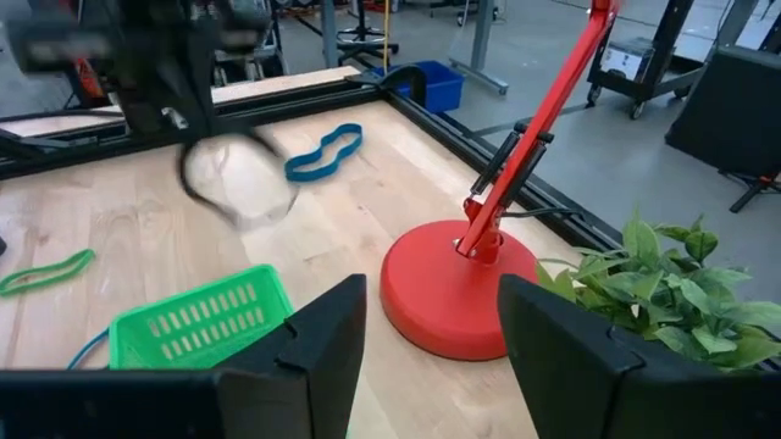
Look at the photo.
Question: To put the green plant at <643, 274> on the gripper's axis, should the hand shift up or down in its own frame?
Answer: Down

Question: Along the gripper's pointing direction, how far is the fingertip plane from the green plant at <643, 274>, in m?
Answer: 0.061 m

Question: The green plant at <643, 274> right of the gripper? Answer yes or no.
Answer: Yes

